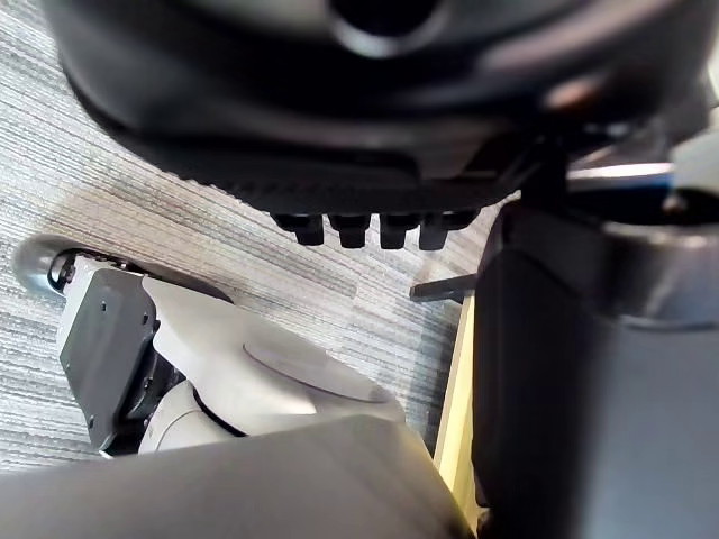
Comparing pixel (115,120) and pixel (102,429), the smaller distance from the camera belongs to pixel (115,120).
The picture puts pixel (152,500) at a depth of 5.1 centimetres.
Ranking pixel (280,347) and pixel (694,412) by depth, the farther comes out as pixel (280,347).
